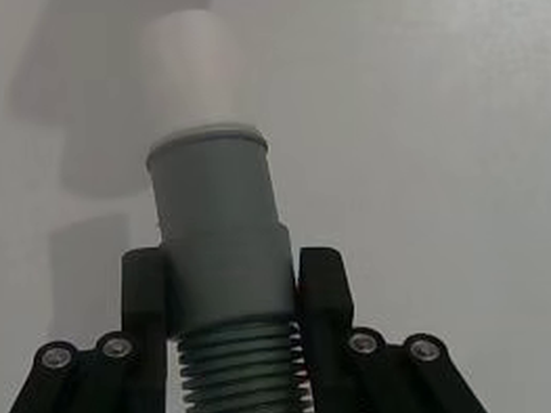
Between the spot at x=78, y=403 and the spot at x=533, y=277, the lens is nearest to the spot at x=78, y=403.
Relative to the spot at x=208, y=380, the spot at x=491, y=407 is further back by 10.3 centimeters.
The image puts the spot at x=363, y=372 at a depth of 14.5 centimeters.
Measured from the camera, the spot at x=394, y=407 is 13.6 centimeters away.
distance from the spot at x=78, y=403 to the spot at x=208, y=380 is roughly 2.7 centimeters
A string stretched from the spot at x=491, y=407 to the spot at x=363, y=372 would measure 12.7 centimeters.
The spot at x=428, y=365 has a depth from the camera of 14.6 centimeters.
